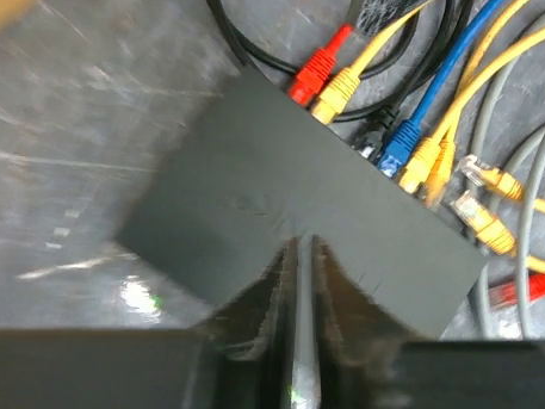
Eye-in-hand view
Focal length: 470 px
What's the depth to the spot at pixel (x=13, y=177)? Answer in a sentence.
Answer:
I'd say 22.0 centimetres.
Distance from camera to the spot at pixel (x=516, y=271): does it exceed 14 centimetres? Yes or no?
Answer:
Yes
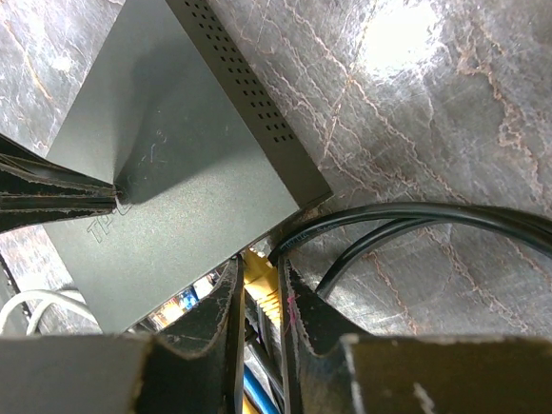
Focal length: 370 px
What's the depth to the spot at pixel (x=41, y=177)? Answer in a sentence.
Answer:
I'd say 13.0 centimetres.
Distance from camera to the spot at pixel (x=380, y=294): does it exceed 30 centimetres? Yes or no?
Answer:
No
